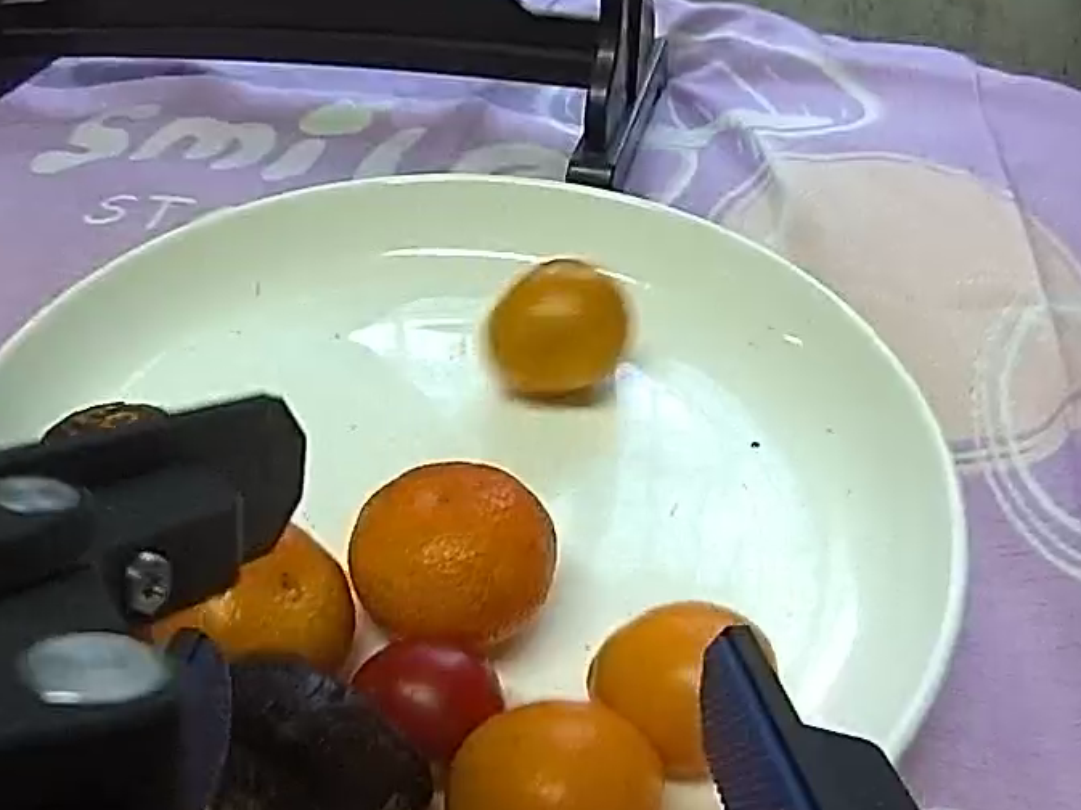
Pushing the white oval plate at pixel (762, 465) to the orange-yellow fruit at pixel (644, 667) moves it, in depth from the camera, closer
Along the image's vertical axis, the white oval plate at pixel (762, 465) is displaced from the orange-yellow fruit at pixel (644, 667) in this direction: up.
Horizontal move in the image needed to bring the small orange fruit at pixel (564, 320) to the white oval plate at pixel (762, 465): right.
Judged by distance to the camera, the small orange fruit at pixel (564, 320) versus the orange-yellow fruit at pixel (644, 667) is farther.
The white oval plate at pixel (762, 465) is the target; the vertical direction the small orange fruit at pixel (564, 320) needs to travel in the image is down.
